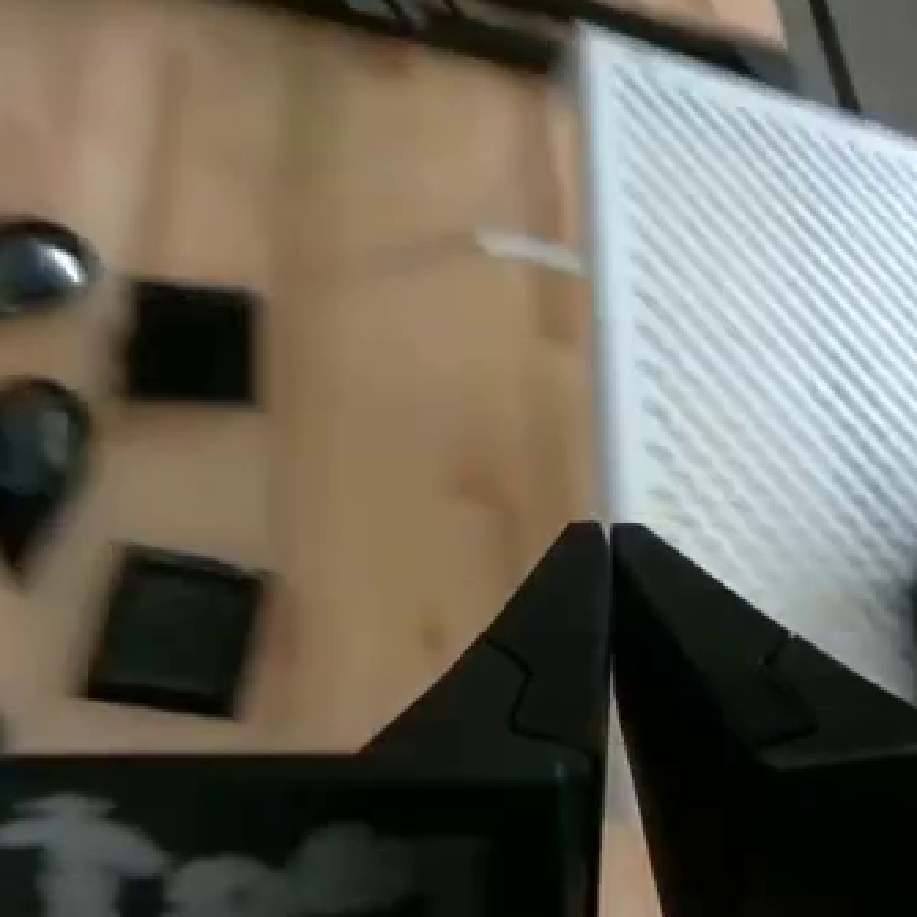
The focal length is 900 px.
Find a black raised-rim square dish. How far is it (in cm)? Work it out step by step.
Position in the image: (184, 600)
Endpoints: (158, 706), (194, 557)
Span in the image = √((194 − 158)² + (706 − 557)²) = 153 px
Real span ≈ 6.2 cm
Depth = focal length × real span ÷ span in the image = 900 × 6.2 ÷ 153 = 36.5 cm
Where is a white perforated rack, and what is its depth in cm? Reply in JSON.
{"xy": [817, 395], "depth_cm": 35.3}
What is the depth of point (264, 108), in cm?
49.9
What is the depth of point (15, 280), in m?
0.395
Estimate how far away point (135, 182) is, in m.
0.447
